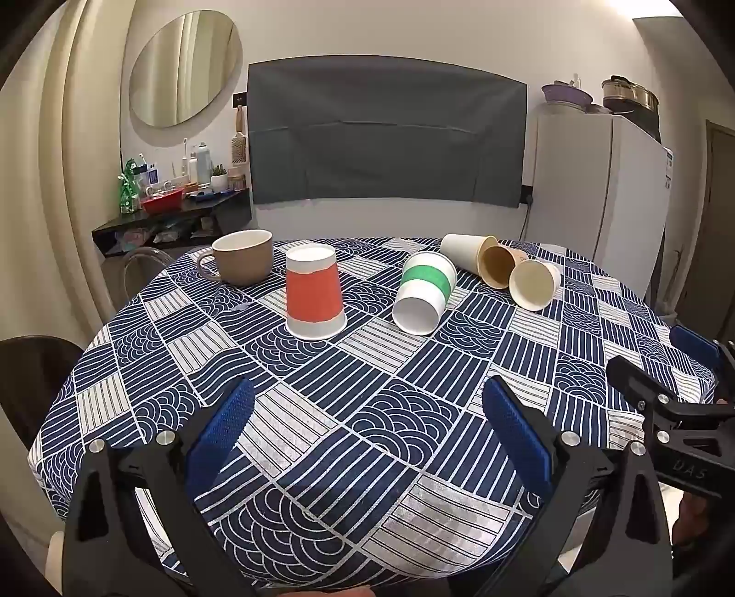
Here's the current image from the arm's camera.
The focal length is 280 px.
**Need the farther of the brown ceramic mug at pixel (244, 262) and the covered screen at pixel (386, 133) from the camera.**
the covered screen

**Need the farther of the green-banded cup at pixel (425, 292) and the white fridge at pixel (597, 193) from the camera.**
the white fridge

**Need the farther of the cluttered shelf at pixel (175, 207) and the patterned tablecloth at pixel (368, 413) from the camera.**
the cluttered shelf

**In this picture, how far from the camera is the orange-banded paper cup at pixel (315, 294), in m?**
around 0.291 metres

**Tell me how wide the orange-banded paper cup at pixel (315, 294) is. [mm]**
around 60 millimetres

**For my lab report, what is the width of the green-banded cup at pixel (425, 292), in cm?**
around 5.8 centimetres

